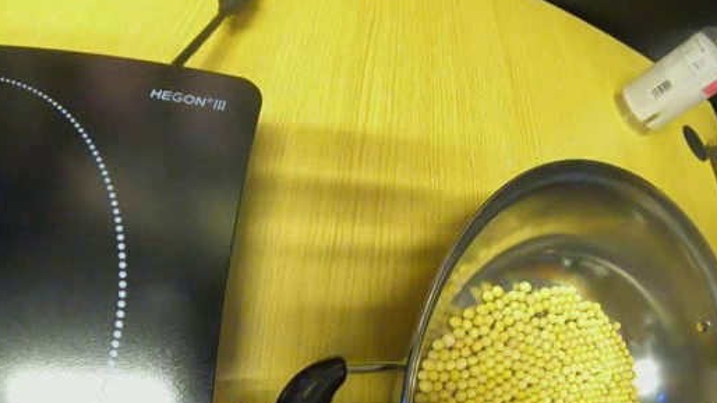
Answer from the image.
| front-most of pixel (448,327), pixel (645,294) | pixel (448,327) |
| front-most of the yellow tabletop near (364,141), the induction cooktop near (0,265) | induction cooktop |
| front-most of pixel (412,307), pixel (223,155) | pixel (223,155) |
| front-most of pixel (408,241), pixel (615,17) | pixel (408,241) |
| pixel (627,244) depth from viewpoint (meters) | 0.25 |
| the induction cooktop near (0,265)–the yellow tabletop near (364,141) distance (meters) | 0.20 |
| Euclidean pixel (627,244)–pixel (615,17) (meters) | 0.35 |
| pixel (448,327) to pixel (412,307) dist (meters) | 0.02 |
